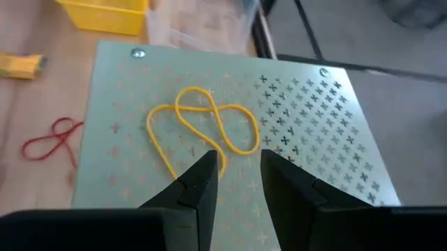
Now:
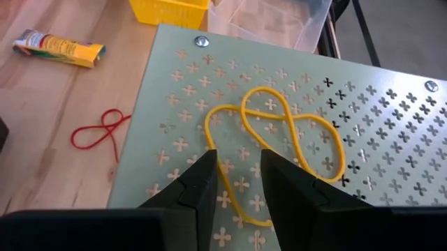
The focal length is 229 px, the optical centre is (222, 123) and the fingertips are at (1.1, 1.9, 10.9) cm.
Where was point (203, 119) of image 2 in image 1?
[145, 119]
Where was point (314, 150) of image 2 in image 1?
[236, 132]
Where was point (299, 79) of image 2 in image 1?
[222, 76]
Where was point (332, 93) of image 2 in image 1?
[249, 85]
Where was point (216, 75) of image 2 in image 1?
[153, 81]
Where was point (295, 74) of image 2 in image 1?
[218, 73]
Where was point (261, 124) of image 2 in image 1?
[193, 117]
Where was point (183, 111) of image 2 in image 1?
[127, 114]
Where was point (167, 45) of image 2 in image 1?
[110, 61]
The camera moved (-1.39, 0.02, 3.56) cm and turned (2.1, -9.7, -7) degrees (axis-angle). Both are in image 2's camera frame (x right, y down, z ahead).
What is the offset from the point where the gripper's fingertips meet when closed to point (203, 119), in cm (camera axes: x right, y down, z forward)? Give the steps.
Same point in image 1: (145, 119)
Lens distortion: small
Without the rotation = (145, 119) rotated by (-2.1, 9.7, 7) degrees = (187, 121)
Parallax in x = 187 - 203 = -16 px
Pixels from centre = 187 - 222 = -35 px
Depth = (focal length * move right - pixels from centre * move ahead) / parallax = (229 * (-1.39) - (-35) * 3.56) / (-16) = (-318.31 - (-124.6)) / (-16) = -193.71 / (-16) = 12.1 cm
Right of the camera = (x - centre x) * depth / focal length = (203 - 222) * 12.1 / 229 = -1.0 cm
Down from the camera = (y - centre y) * depth / focal length = (119 - 123) * 12.1 / 229 = -0.2 cm
From the fingertips = (right, down, depth) - fingertips = (-1.0, -0.2, 12.1) - (1.1, 1.9, 10.9) = (-2.1, -2.1, 1.2) cm
Between the fingers? no
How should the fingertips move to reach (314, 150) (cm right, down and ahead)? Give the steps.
Same point in image 1: (236, 132)
Lens distortion: small
Without the rotation = (236, 132) rotated by (-2.1, 9.7, 7) degrees = (274, 145)
Parallax in x = 274 - 314 = -40 px
Pixels from centre = 274 - 222 = 52 px
Depth = (focal length * move right - pixels from centre * move ahead) / parallax = (229 * (-1.39) - 52 * 3.56) / (-40) = (-318.31 - 185.12) / (-40) = -503.43 / (-40) = 12.6 cm
Right of the camera = (x - centre x) * depth / focal length = (314 - 222) * 12.6 / 229 = 5.1 cm
Down from the camera = (y - centre y) * depth / focal length = (150 - 123) * 12.6 / 229 = 1.5 cm
From the fingertips = (right, down, depth) - fingertips = (5.1, 1.5, 12.6) - (1.1, 1.9, 10.9) = (4.0, -0.4, 1.7) cm
Between the fingers? no
